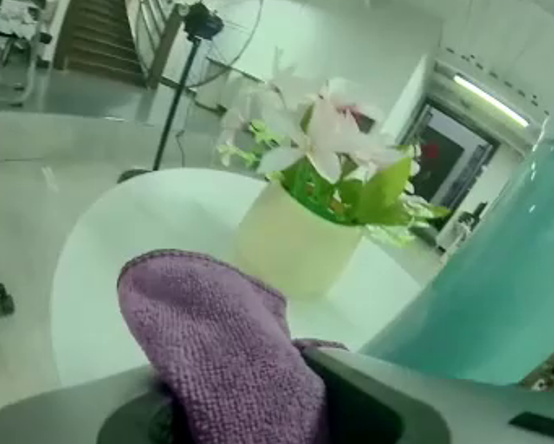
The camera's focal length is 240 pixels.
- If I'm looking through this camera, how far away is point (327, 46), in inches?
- 117.4 in
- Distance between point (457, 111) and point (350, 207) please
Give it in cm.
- 578.9 cm
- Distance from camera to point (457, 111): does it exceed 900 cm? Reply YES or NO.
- NO
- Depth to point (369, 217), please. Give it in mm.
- 205 mm
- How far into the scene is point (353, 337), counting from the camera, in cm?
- 21.3 cm
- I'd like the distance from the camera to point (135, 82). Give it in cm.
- 294.9 cm
